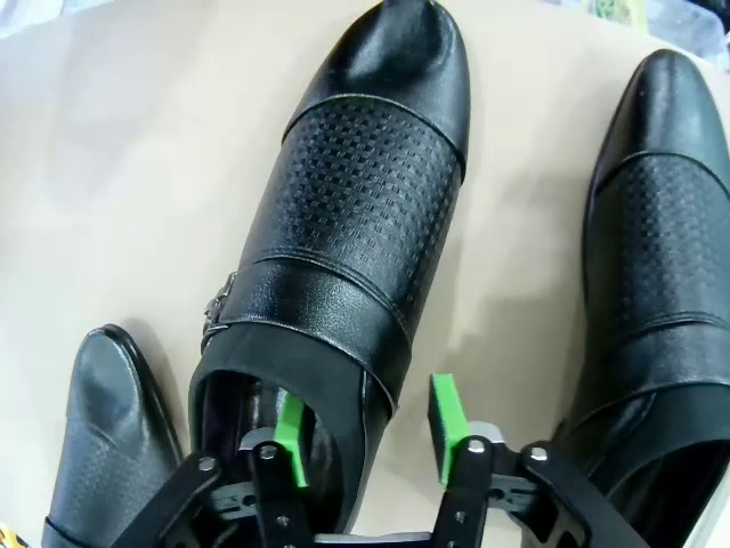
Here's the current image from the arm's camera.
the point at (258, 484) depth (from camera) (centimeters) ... 8.7
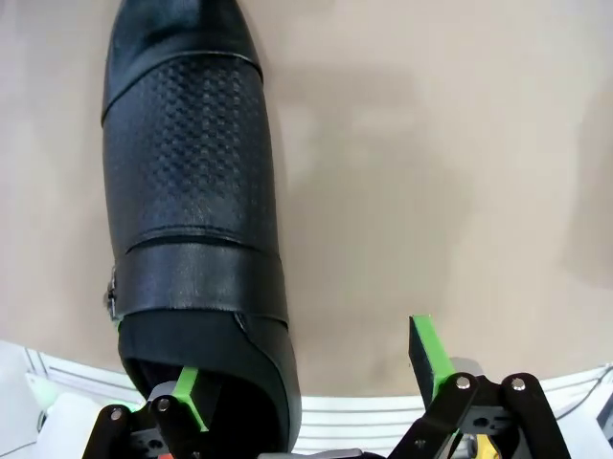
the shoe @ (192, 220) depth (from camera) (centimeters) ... 11.6
